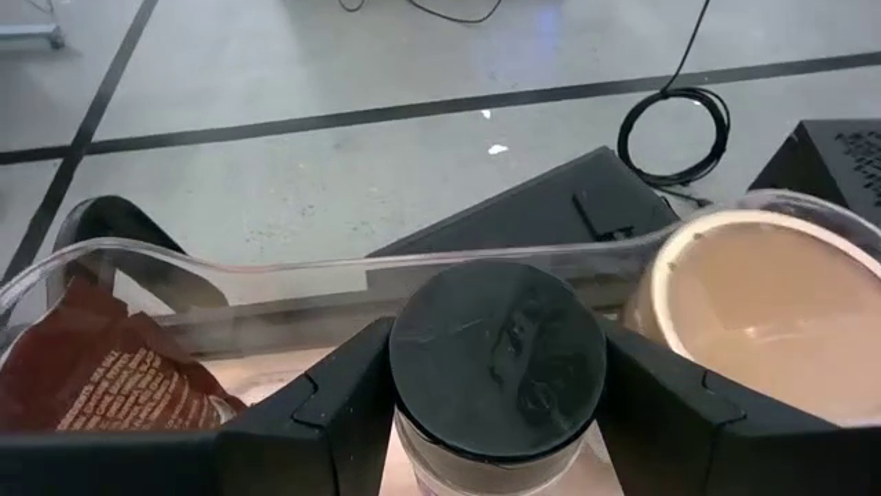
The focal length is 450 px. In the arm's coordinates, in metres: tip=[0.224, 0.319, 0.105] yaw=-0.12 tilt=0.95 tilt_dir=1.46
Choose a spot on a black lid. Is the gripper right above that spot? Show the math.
Black lid: pixel (497, 361)
Where the gripper would land: (485, 330)
Offset right in the picture ≈ 0.001 m
Offset up in the picture ≈ -0.014 m
Picture right, in the arm's axes = (cos(yaw), sin(yaw)) = (cos(-0.12), sin(-0.12)) = (0.993, -0.120)
Picture up, in the arm's axes = (-sin(yaw), cos(yaw)) = (0.120, 0.993)
Move = offset right · picture right + offset up · picture up = 0.001 · (0.993, -0.120) + (-0.014) · (0.120, 0.993) = (-0.001, -0.014) m
Target = tip + move = (0.224, 0.319) + (-0.001, -0.014) = (0.223, 0.305) m
Distance to move = √((-0.001)² + (-0.014)²) = 0.014 m
Lined up (within 0.02 m)? 0.014 < 0.02, so yes
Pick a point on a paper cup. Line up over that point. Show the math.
Paper cup: pixel (771, 298)
Where the gripper would land: (485, 330)
Offset right in the picture ≈ 0.063 m
Offset up in the picture ≈ 0.002 m
Picture right, in the arm's axes = (cos(yaw), sin(yaw)) = (cos(-0.12), sin(-0.12)) = (0.993, -0.120)
Picture up, in the arm's axes = (-sin(yaw), cos(yaw)) = (0.120, 0.993)
Move = offset right · picture right + offset up · picture up = 0.063 · (0.993, -0.120) + 0.002 · (0.120, 0.993) = (0.063, -0.006) m
Target = tip + move = (0.224, 0.319) + (0.063, -0.006) = (0.287, 0.313) m
Distance to move = √(0.063² + (-0.006)²) = 0.063 m
Lined up before the move (within 0.02 m)? 0.063 ≥ 0.02, so no
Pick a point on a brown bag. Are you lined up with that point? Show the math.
Brown bag: pixel (95, 372)
Where the gripper would land: (485, 330)
Offset right in the picture ≈ -0.092 m
Offset up in the picture ≈ -0.011 m
Picture right, in the arm's axes = (cos(yaw), sin(yaw)) = (cos(-0.12), sin(-0.12)) = (0.993, -0.120)
Picture up, in the arm's axes = (-sin(yaw), cos(yaw)) = (0.120, 0.993)
Move = offset right · picture right + offset up · picture up = -0.092 · (0.993, -0.120) + (-0.011) · (0.120, 0.993) = (-0.093, 0.000) m
Target = tip + move = (0.224, 0.319) + (-0.093, 0.000) = (0.131, 0.319) m
Distance to move = √((-0.093)² + 0.000²) = 0.093 m
Lined up (within 0.02 m)? 0.093 ≥ 0.02, so no
